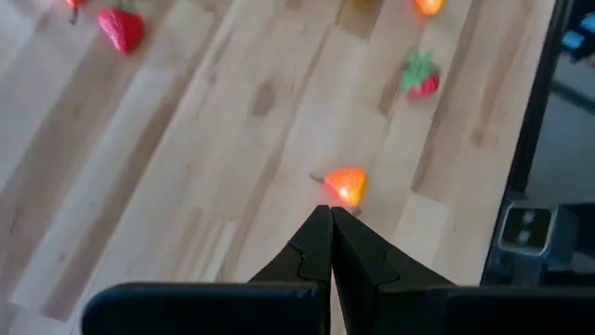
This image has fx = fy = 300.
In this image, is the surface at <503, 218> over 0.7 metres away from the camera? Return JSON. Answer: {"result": false}
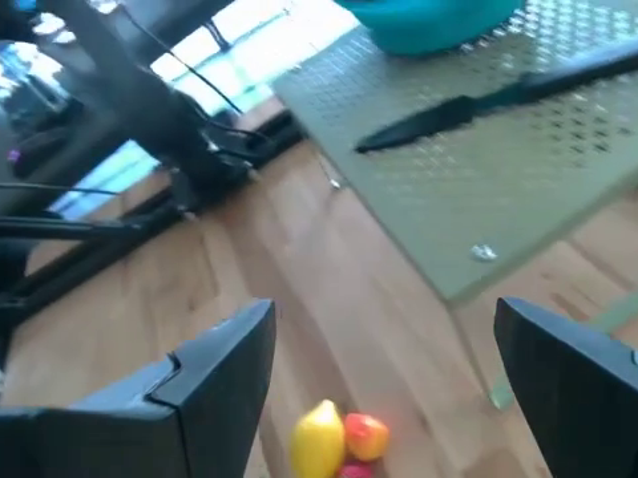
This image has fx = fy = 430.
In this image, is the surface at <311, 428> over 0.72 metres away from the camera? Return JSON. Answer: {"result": false}
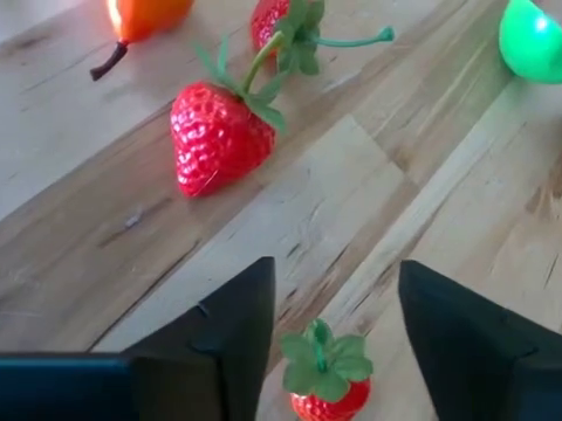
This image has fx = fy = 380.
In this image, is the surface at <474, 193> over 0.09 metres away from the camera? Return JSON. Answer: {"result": true}
